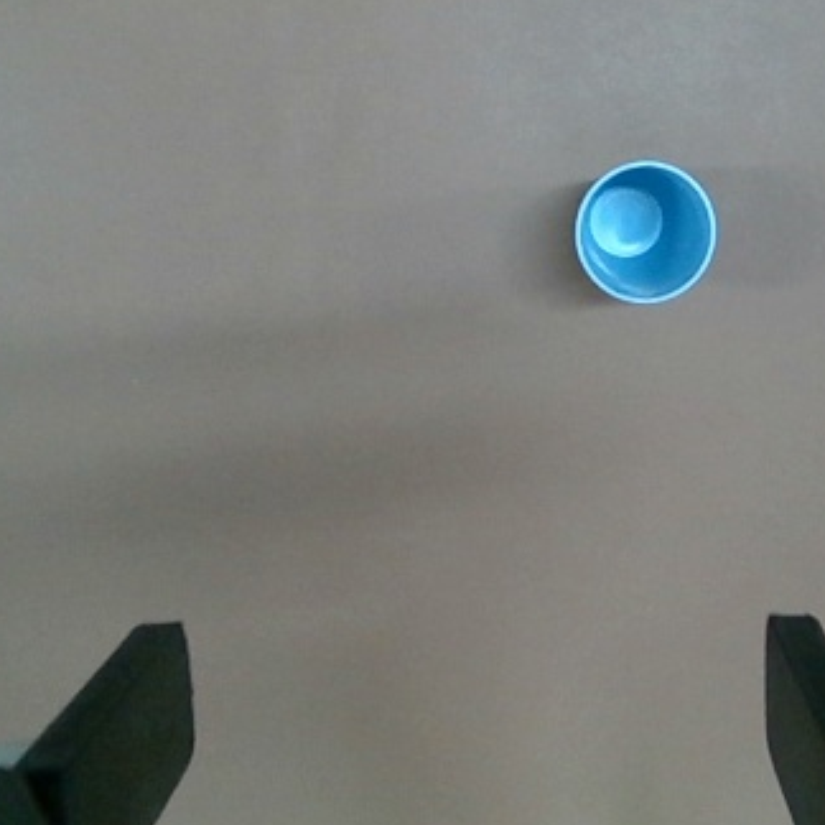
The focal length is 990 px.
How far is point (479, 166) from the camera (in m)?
0.65
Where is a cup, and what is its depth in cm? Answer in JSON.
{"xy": [648, 222], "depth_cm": 64.9}
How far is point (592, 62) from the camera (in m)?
0.64
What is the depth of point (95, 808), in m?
0.12
